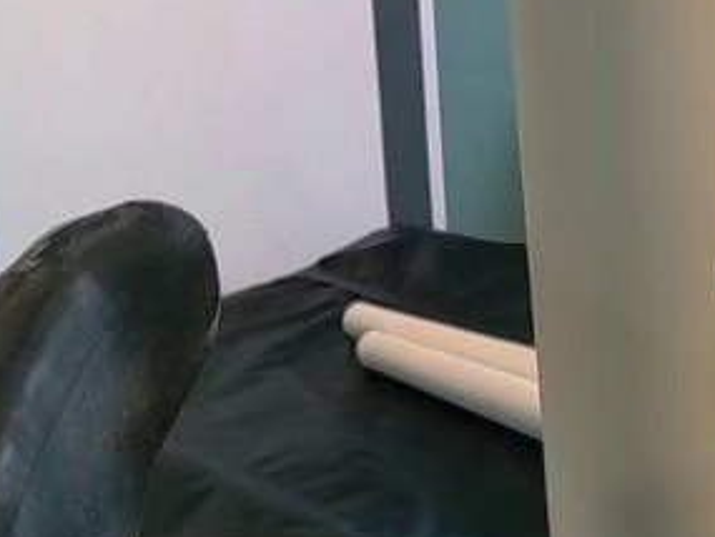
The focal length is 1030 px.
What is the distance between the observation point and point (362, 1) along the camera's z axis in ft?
3.245

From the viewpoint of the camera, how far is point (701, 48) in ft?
0.341

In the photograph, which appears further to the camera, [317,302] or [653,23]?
[317,302]

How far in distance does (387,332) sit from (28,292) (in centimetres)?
70.2

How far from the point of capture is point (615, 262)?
0.356 ft

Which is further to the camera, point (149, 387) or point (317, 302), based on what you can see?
point (317, 302)

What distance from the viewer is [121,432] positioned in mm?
81

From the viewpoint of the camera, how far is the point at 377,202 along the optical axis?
1.042 metres

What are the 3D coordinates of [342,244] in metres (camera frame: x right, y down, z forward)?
(-0.013, -0.025, 1.020)

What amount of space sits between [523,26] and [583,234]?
24mm

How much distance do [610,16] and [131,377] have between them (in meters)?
0.060

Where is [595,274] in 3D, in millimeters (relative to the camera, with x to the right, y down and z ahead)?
(26, 1, 110)

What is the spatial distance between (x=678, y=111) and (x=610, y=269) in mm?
18

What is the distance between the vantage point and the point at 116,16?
0.815 metres

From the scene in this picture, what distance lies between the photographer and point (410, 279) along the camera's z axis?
3.004 ft

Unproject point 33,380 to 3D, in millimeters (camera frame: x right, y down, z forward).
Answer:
(-21, 7, 69)

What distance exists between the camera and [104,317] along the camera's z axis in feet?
0.258

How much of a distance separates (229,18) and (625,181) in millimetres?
821

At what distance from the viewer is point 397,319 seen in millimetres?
781
